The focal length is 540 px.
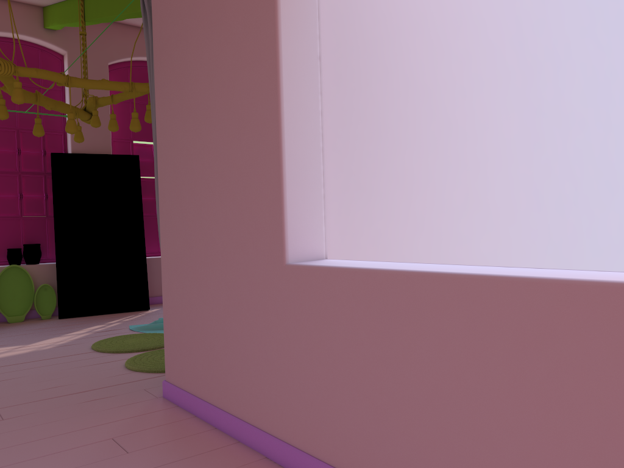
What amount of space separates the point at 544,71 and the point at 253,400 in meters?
3.07

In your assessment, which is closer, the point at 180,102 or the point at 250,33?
the point at 250,33

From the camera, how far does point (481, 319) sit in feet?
5.30

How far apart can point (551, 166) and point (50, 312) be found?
20.4ft

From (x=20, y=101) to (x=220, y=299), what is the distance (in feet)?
8.68

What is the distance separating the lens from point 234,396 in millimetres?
2822

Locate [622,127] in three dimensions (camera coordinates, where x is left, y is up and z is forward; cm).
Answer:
(-270, 98, 470)

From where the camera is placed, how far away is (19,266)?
682 centimetres

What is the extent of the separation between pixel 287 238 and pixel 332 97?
78cm

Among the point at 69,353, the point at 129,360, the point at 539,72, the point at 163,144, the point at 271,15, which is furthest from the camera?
the point at 69,353

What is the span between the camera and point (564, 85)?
4.08 metres

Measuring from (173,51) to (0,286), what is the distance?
198 inches

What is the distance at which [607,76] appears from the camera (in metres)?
4.53

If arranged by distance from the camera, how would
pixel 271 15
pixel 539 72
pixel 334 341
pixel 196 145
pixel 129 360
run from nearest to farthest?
pixel 334 341 → pixel 271 15 → pixel 196 145 → pixel 539 72 → pixel 129 360

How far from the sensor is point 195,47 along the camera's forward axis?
302 cm

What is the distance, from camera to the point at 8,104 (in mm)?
7149

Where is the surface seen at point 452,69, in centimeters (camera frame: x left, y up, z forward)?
(-85, 103, 326)

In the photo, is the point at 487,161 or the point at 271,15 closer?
the point at 271,15

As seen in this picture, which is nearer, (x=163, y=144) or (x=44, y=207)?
(x=163, y=144)

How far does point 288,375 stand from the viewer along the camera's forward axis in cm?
242

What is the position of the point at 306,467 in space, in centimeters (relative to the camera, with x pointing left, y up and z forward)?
(2, -97, 232)

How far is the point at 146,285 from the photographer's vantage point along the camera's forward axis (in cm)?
753

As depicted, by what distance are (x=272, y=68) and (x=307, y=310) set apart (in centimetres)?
109
